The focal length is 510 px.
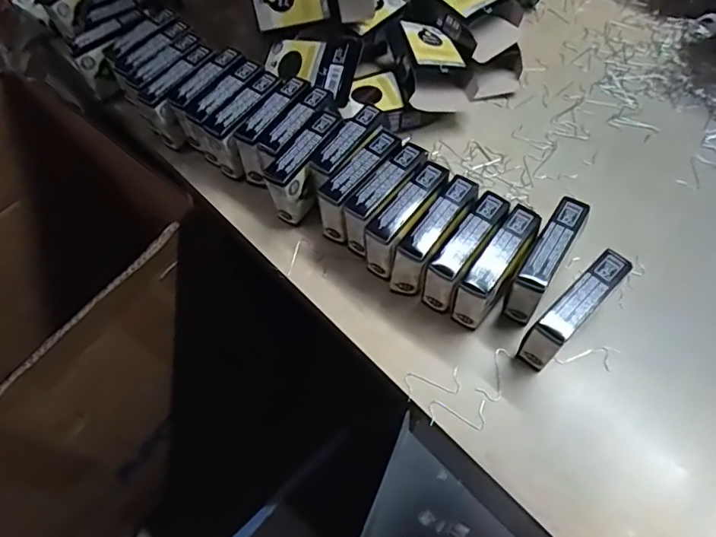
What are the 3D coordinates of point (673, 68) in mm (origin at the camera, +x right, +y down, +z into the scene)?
(287, -182, 465)

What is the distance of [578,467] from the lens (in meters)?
0.314

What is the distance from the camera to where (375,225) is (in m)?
0.335

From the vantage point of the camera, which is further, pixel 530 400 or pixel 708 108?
pixel 708 108

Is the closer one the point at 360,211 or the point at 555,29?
the point at 360,211

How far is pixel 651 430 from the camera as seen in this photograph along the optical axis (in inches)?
12.64

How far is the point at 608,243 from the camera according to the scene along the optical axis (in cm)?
38.7

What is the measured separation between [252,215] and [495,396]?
229mm

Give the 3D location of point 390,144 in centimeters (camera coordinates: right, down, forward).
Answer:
(2.3, -8.8, 36.6)

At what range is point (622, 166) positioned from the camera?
1.372 feet

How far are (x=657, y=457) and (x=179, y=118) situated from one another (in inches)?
16.31

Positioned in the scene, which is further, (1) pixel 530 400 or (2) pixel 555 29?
(2) pixel 555 29

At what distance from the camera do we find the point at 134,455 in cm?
61.7

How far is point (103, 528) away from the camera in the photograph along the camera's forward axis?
2.083 feet

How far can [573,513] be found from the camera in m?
0.301

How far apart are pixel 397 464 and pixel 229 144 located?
0.262 meters

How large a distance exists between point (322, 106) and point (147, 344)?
301 millimetres

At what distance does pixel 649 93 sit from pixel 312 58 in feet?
0.974

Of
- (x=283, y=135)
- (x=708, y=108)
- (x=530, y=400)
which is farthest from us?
(x=708, y=108)

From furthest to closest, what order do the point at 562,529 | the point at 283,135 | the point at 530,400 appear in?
the point at 283,135 → the point at 530,400 → the point at 562,529

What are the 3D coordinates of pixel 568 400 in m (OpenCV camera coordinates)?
(0.137, 0.086, 0.333)

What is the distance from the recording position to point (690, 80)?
0.457 meters

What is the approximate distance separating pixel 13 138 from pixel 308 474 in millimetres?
584
